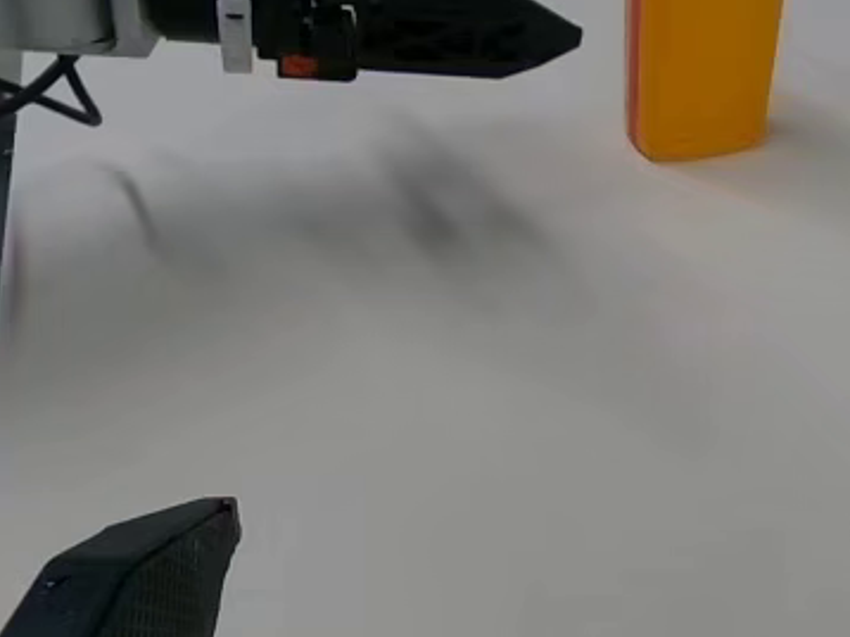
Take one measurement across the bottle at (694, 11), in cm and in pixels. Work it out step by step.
Actual size ≈ 6.1 cm
Edges: (627, 8), (779, 17)
Size in pixels = √((779 - 627)² + (17 - 8)²) = 152 px
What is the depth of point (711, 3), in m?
0.355
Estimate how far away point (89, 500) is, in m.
0.262
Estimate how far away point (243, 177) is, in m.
0.407
